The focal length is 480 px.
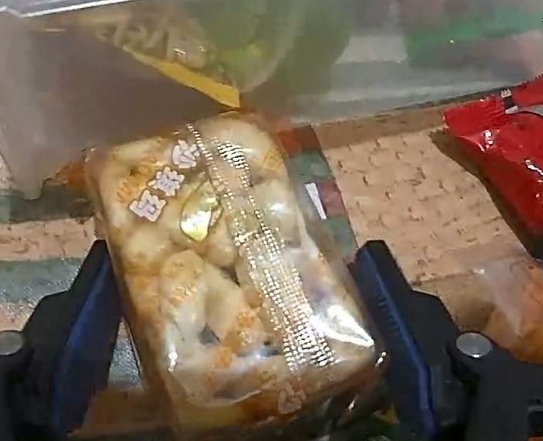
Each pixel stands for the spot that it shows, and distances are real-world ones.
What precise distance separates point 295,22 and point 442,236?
0.084m

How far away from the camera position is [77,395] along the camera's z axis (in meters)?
0.076

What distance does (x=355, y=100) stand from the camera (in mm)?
151

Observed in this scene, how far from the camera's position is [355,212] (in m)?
0.142

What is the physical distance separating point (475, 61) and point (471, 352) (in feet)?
0.370

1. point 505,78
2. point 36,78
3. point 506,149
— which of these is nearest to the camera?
point 36,78

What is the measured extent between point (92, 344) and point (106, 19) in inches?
2.40

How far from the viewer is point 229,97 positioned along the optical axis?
122mm

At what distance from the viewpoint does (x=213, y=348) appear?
0.296ft

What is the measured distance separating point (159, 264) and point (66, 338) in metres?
0.025

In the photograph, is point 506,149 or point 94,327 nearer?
point 94,327

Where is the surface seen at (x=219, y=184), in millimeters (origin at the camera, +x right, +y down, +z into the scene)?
(-11, -8, 104)

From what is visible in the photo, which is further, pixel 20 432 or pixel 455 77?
pixel 455 77

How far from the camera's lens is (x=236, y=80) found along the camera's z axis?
11.4cm

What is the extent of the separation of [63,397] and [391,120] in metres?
0.136

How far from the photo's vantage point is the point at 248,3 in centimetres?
8.6

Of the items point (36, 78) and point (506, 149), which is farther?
point (506, 149)

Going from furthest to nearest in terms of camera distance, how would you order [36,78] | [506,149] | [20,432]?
[506,149], [36,78], [20,432]

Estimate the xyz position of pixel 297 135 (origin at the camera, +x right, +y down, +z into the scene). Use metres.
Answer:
(0.008, -0.027, 0.151)

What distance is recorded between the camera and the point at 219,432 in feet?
0.297

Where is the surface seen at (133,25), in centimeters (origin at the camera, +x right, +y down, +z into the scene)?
(-2.6, -3.5, 8.0)

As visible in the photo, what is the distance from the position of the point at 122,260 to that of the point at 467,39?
11.7 centimetres

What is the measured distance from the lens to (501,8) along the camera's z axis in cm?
11.9
